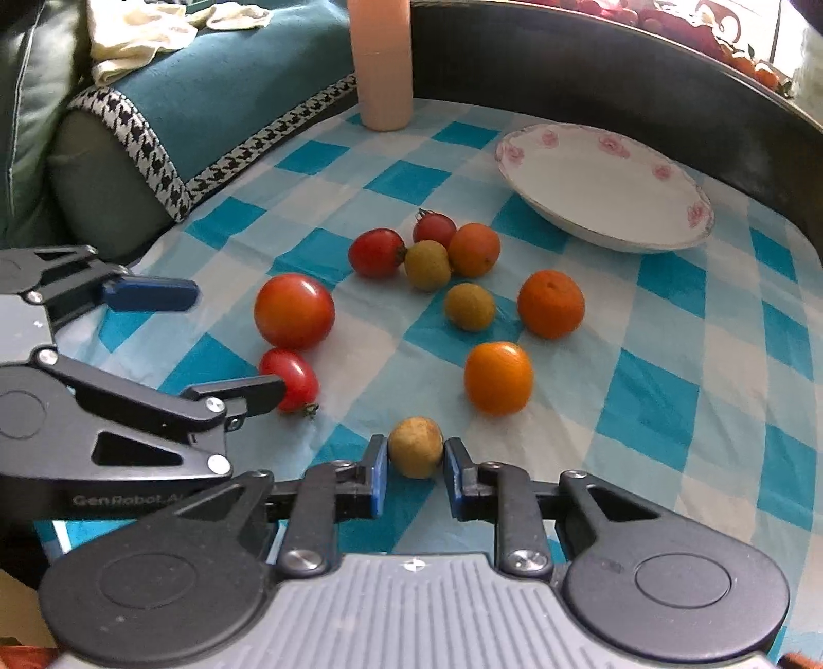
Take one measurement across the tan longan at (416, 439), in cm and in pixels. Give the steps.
Real span: about 2.3 cm
Edges: (416, 416), (416, 478)
Apparent span = 478 - 416 = 62 px
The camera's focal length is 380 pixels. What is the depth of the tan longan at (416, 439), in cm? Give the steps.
Distance = focal length * real span / apparent span = 380 * 2.3 / 62 = 14.1 cm
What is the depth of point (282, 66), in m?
0.277
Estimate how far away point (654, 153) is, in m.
0.261
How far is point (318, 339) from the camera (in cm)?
19.1
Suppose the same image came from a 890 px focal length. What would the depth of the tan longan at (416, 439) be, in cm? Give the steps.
Distance = focal length * real span / apparent span = 890 * 2.3 / 62 = 33.0 cm
